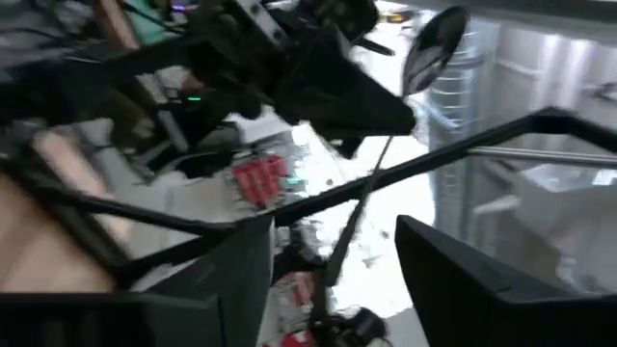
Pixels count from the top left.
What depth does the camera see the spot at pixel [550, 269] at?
Approximately 8.0 ft.
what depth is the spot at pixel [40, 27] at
Depth: 6.4 ft.
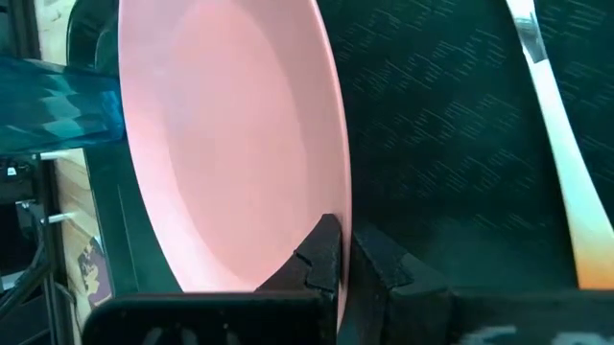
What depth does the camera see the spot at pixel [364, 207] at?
Approximately 0.5 ft.
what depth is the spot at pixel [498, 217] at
Depth: 0.4 ft.
